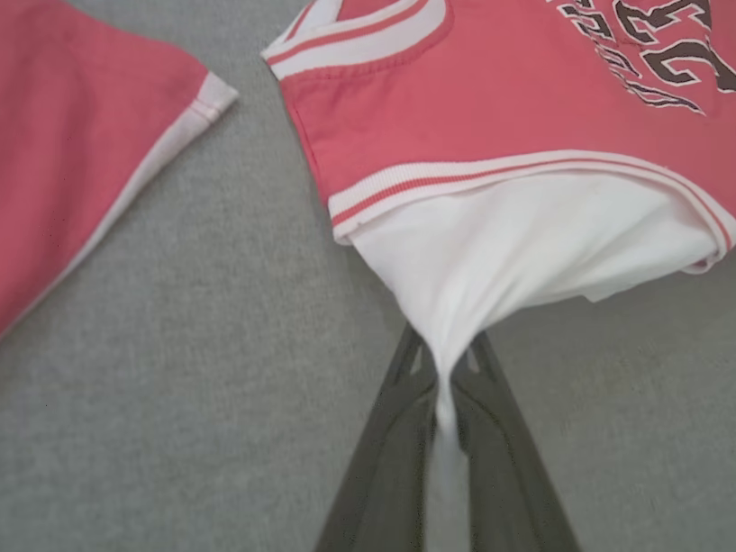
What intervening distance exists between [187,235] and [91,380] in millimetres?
50

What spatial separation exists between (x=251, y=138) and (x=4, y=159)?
7.2cm

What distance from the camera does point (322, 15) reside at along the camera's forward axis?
0.616 feet

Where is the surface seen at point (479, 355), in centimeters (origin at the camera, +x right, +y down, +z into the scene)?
(2.2, 1.6, 8.4)

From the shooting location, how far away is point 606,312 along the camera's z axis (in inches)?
6.94

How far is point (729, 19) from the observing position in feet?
0.925

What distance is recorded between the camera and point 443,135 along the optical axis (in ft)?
0.550

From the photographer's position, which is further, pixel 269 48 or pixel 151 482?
pixel 269 48

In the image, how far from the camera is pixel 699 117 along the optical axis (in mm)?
204

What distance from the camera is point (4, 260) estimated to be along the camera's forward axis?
132 millimetres

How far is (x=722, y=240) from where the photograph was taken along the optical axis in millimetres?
132

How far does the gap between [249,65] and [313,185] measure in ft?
0.194

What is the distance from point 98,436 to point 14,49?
12.2 cm

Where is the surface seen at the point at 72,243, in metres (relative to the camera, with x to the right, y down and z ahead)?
(-0.086, -0.010, 0.142)

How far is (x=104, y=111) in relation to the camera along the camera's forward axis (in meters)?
0.155

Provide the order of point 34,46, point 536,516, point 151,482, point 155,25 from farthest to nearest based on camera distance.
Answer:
1. point 155,25
2. point 34,46
3. point 151,482
4. point 536,516

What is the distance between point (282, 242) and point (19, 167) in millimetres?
77

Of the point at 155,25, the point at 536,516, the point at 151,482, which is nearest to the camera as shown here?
the point at 536,516

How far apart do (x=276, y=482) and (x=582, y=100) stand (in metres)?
0.192

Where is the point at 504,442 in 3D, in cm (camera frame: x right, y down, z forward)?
(2.1, 2.6, 6.6)

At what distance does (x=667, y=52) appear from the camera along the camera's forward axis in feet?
0.768

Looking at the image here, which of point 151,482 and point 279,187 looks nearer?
point 151,482

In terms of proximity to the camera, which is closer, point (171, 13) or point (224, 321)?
point (224, 321)
